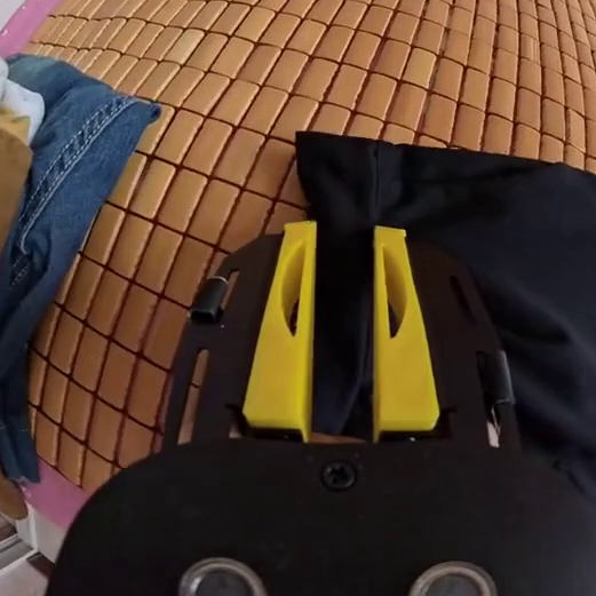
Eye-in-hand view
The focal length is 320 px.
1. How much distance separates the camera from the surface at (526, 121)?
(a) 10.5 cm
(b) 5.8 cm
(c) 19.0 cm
(c) 19.0 cm
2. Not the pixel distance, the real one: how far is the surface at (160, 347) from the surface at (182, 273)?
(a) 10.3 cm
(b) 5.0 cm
(b) 5.0 cm
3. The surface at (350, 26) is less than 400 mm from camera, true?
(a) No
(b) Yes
(b) Yes
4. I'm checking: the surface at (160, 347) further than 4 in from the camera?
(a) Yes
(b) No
(a) Yes
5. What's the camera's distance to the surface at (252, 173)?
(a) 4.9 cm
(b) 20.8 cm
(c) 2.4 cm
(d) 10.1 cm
(b) 20.8 cm
